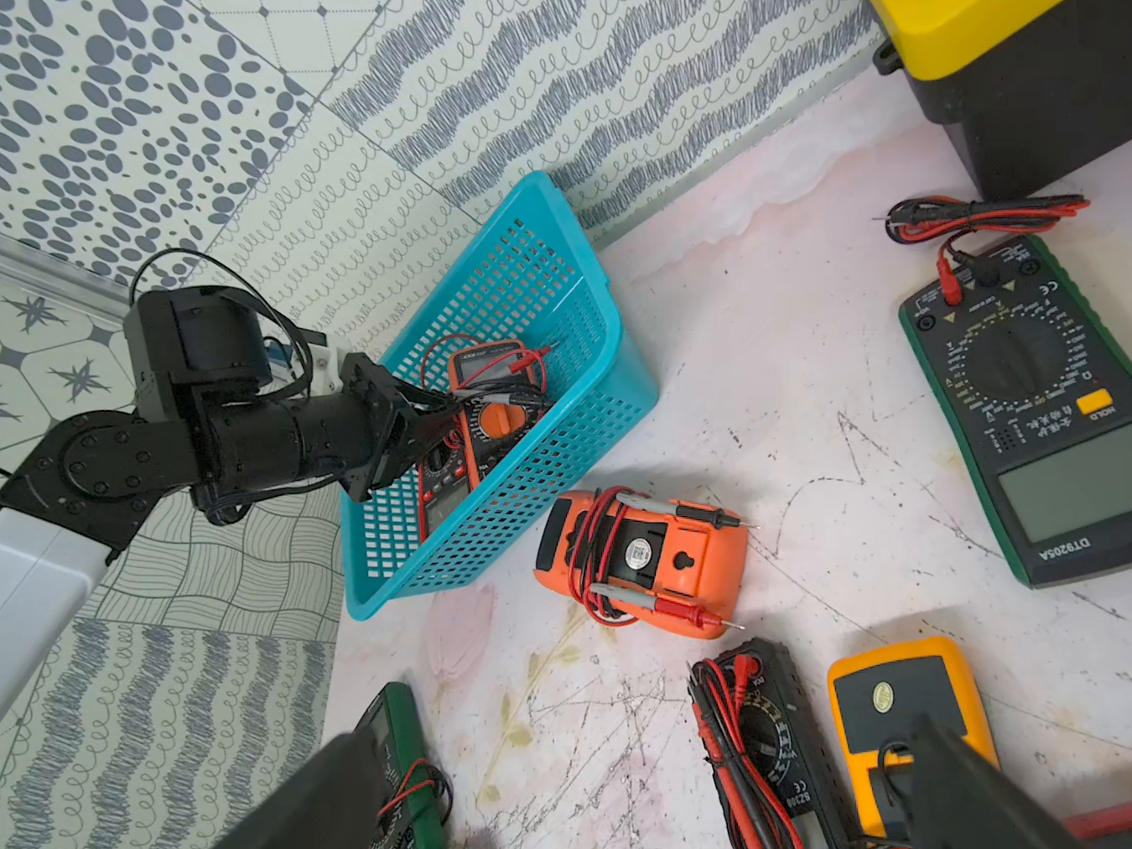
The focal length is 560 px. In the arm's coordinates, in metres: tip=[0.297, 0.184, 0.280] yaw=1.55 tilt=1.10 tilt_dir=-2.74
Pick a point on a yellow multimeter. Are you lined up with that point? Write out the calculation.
Yellow multimeter: pixel (900, 681)
Going straight down, the gripper lands at: (972, 760)
Offset right in the picture: about -0.018 m
Offset up in the picture: about 0.032 m
Picture right, in the arm's axes = (cos(yaw), sin(yaw)) = (cos(1.55), sin(1.55)) = (0.021, 1.000)
Picture up, in the arm's axes = (-sin(yaw), cos(yaw)) = (-1.000, 0.021)
Move = offset right * picture right + offset up * picture up = -0.018 * (0.021, 1.000) + 0.032 * (-1.000, 0.021) = (-0.032, -0.017) m
New position = tip + move = (0.297, 0.184) + (-0.032, -0.017) = (0.265, 0.167) m
Distance to move = sqrt((-0.032)^2 + (-0.017)^2) = 0.036 m
Lined up (within 0.02 m)? 0.036 >= 0.02, so no
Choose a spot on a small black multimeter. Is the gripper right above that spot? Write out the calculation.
Small black multimeter: pixel (1102, 488)
Going straight down, the gripper lands at: (972, 760)
Offset right in the picture: about 0.085 m
Offset up in the picture: about 0.103 m
Picture right, in the arm's axes = (cos(yaw), sin(yaw)) = (cos(1.55), sin(1.55)) = (0.021, 1.000)
Picture up, in the arm's axes = (-sin(yaw), cos(yaw)) = (-1.000, 0.021)
Move = offset right * picture right + offset up * picture up = 0.085 * (0.021, 1.000) + 0.103 * (-1.000, 0.021) = (-0.101, 0.087) m
New position = tip + move = (0.297, 0.184) + (-0.101, 0.087) = (0.196, 0.271) m
Distance to move = sqrt((-0.101)^2 + 0.087^2) = 0.133 m
Lined up (within 0.02 m)? 0.133 >= 0.02, so no
